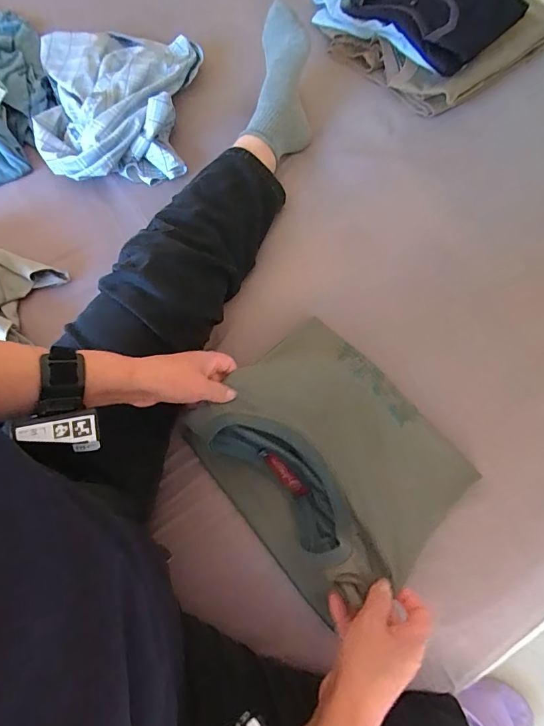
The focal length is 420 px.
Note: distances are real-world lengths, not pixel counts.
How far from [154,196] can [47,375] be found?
437 mm

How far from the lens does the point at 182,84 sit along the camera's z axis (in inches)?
29.49

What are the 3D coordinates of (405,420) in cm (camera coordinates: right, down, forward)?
(15.8, 6.7, 50.8)

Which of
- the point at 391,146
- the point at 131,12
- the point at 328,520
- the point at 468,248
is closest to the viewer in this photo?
the point at 328,520

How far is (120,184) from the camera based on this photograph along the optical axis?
0.70 meters

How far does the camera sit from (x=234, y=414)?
48.1 centimetres

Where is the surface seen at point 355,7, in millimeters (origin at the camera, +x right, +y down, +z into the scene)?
(161, -688, 784)

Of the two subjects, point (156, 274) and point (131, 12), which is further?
point (131, 12)

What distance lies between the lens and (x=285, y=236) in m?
0.66

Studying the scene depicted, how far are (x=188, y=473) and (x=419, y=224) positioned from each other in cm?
51.2

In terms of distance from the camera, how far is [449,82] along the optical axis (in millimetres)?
716

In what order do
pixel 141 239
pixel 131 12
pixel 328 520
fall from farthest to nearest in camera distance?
1. pixel 131 12
2. pixel 141 239
3. pixel 328 520

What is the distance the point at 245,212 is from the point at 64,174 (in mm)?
339

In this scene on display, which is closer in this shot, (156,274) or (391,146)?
(156,274)

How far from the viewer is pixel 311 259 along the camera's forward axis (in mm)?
648

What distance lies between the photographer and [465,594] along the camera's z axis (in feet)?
1.59

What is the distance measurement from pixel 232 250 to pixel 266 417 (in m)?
0.24

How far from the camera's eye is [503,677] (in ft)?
2.83

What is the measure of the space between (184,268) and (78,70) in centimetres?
51.4

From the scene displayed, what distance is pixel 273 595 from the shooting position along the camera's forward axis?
48.8 cm

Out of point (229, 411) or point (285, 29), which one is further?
point (285, 29)

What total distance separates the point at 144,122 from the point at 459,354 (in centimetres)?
62.2

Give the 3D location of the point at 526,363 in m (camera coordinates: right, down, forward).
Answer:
(0.351, 0.000, 0.594)
